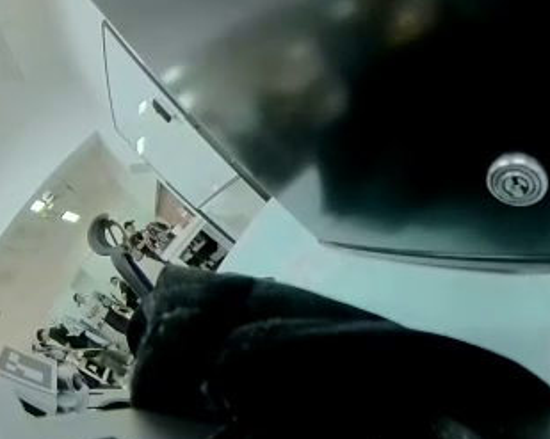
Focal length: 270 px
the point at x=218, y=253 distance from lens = 306.5 centimetres.
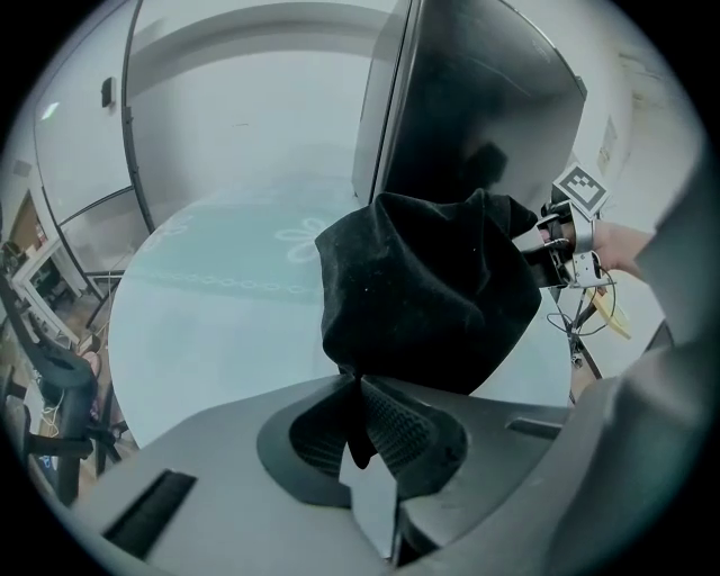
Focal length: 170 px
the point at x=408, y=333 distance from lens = 10.0 centimetres.
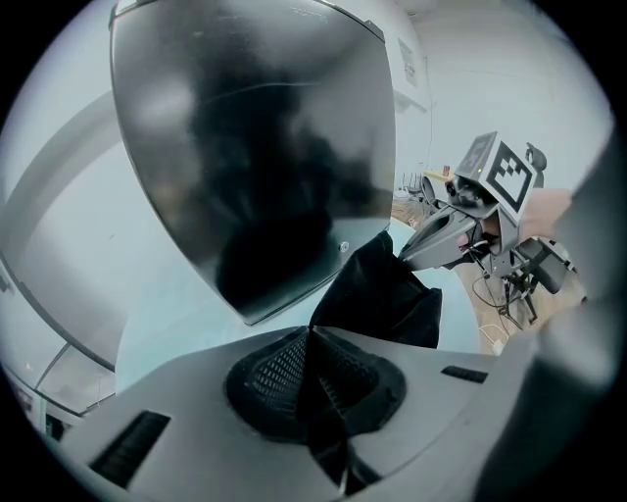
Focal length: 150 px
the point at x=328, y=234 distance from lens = 22.8 centimetres.
